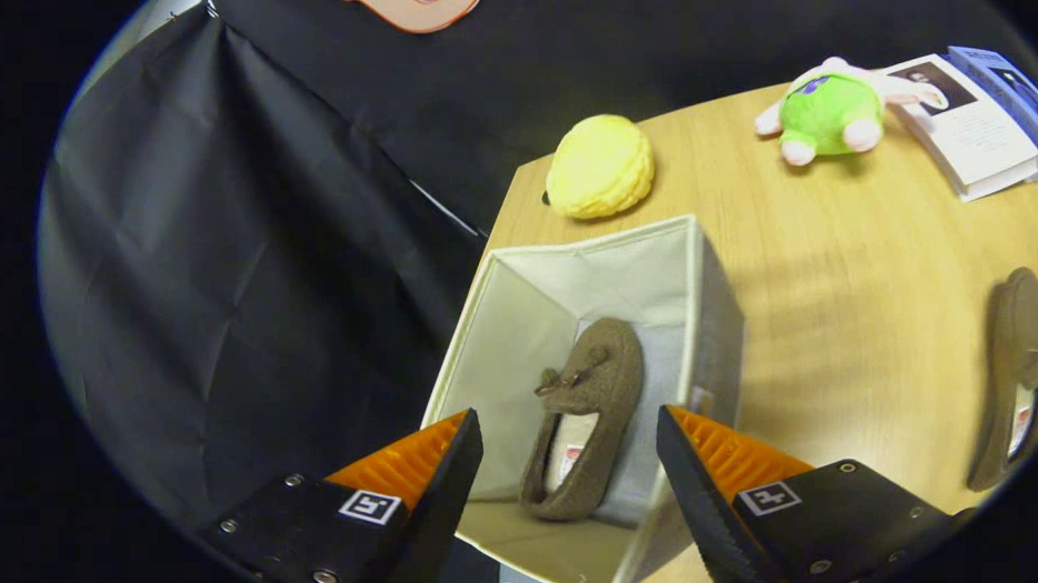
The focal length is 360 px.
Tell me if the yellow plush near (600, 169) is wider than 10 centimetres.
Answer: Yes
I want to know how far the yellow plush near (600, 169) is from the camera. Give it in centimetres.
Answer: 44.4 centimetres
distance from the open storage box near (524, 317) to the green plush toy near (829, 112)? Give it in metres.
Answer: 0.384 metres
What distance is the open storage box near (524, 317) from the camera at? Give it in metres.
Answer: 0.312 metres
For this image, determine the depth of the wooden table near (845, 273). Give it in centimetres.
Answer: 27.7 centimetres
